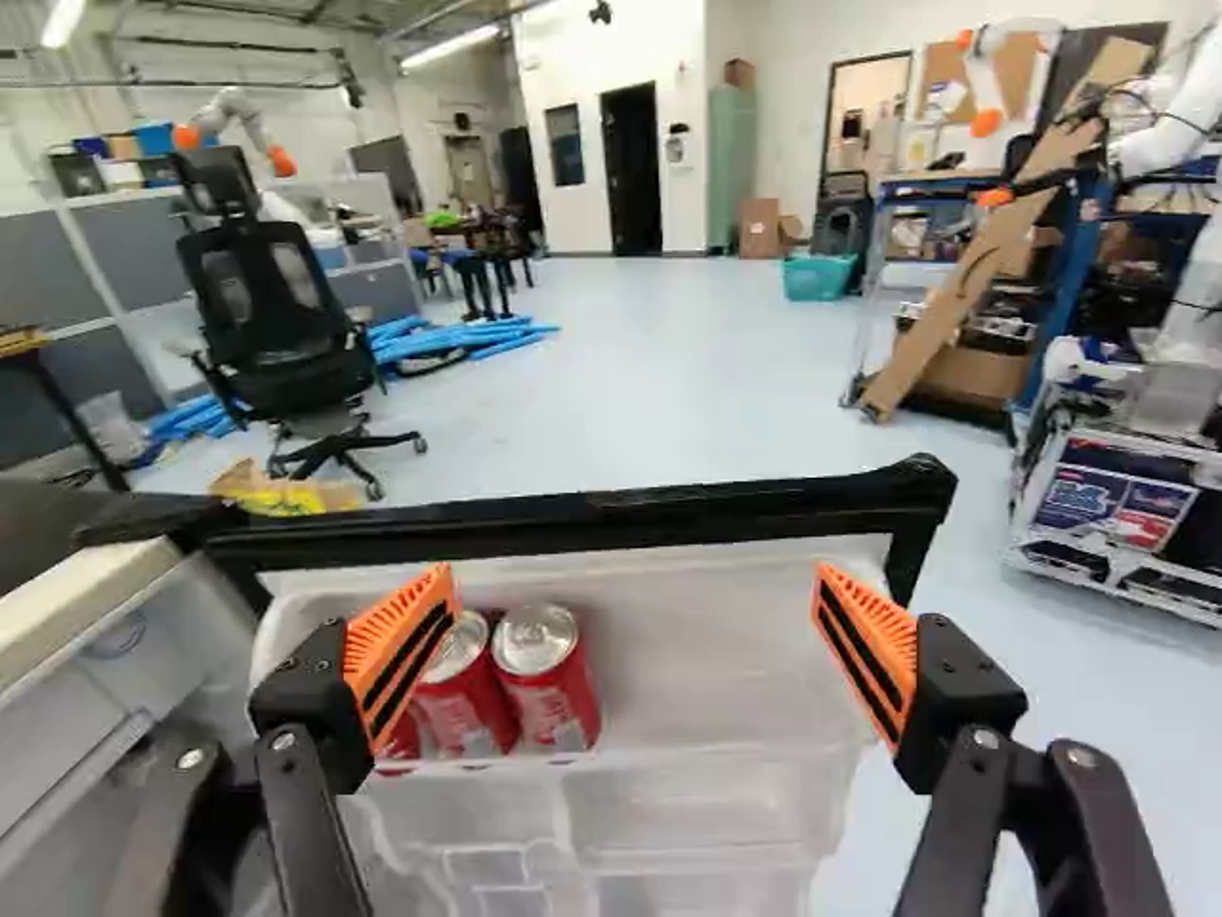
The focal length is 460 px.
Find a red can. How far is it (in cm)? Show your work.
Pixel: (537, 640)
Endpoints: (528, 609), (562, 750)
Size in pixels = sqrt((562 - 528)^2 + (750 - 609)^2) = 145 px
Physical size: about 9.4 cm
Distance = focal length * physical size / size in pixels = 460 * 9.4 / 145 = 29.8 cm
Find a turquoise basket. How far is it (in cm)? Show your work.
Pixel: (816, 277)
Endpoints: (783, 277), (848, 277)
Size in pixels = 848 - 783 = 65 px
Physical size: about 49.6 cm
Distance = focal length * physical size / size in pixels = 460 * 49.6 / 65 = 351.0 cm
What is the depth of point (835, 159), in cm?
513.8
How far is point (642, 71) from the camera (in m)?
5.402
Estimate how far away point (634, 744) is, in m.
0.316
